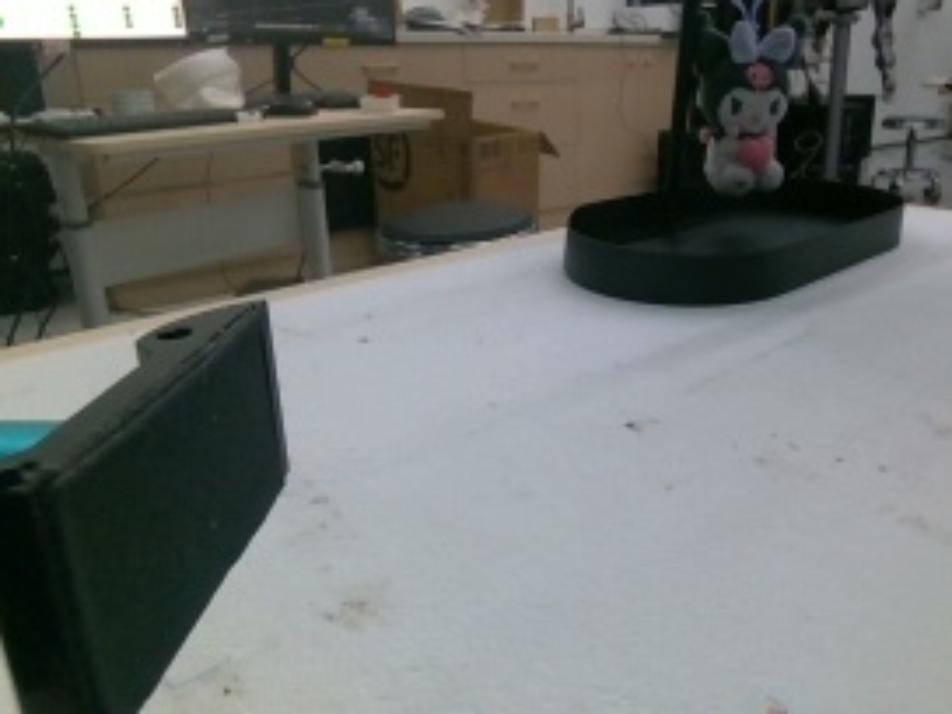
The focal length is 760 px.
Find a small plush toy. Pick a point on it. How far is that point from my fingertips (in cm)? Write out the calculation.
Where the fingertips would meet: at (632, 343), depth ~ 11.4 cm
Small plush toy: at (740, 61), depth ~ 51.9 cm
Ahead = object depth - fingertip depth = 51.9 - 11.4 = 40.5 cm
Right of the fingertips ~ 10.8 cm
Down from the fingertips ~ -16.7 cm
Straight-line distance = sqrt(ahead**2 + right**2 + down**2) = sqrt(40.5**2 + 10.8**2 + (-16.7)**2) = 45.1 cm
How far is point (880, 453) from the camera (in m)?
0.267
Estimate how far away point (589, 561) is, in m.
0.212
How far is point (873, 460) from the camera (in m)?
0.263
